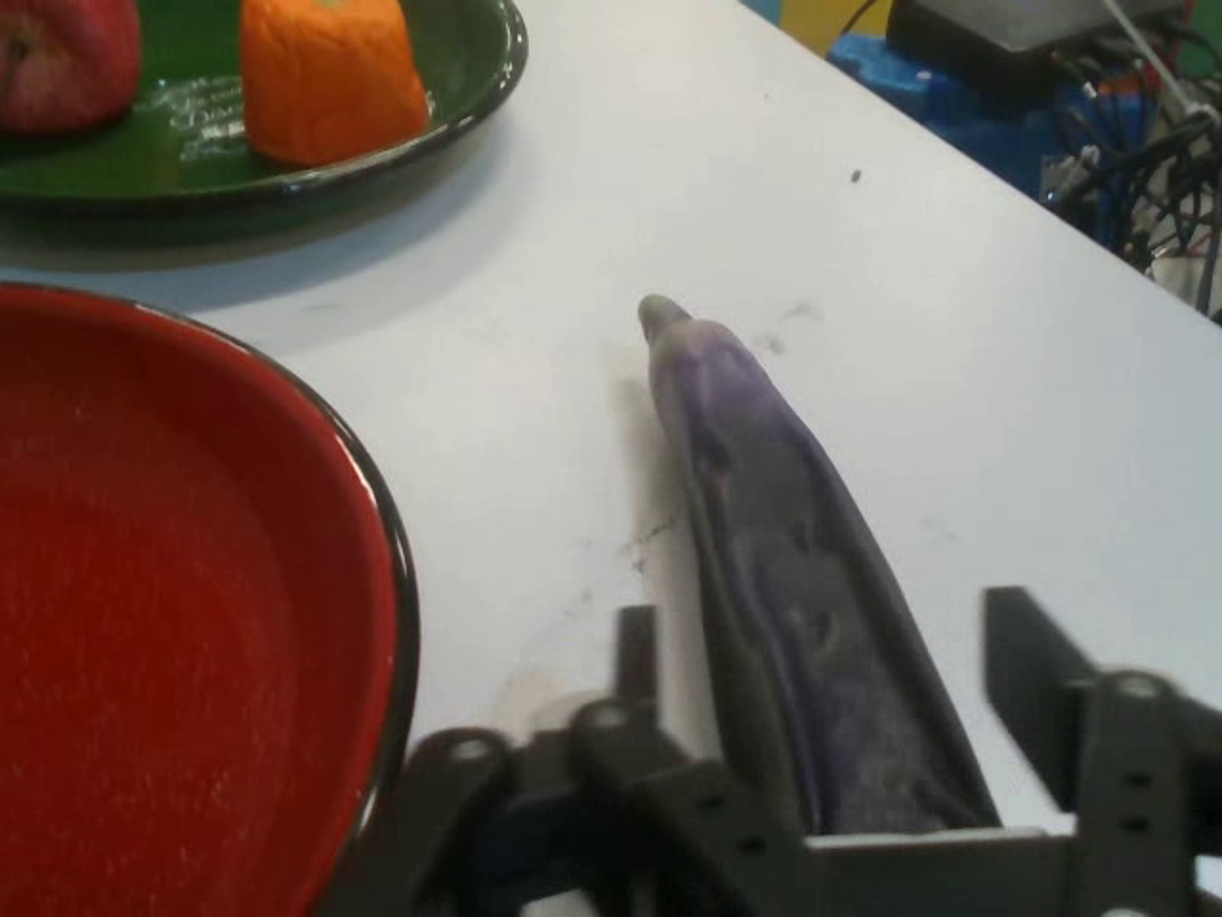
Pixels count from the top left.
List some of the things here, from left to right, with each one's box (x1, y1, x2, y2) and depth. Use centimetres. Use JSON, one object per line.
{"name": "red apple", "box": [0, 0, 139, 134], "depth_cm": 38.4}
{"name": "green plate", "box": [0, 0, 527, 239], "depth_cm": 39.1}
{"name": "red plate", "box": [0, 285, 418, 917], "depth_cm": 24.1}
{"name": "orange block", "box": [241, 0, 430, 166], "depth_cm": 37.0}
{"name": "purple eggplant", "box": [640, 296, 999, 835], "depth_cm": 21.0}

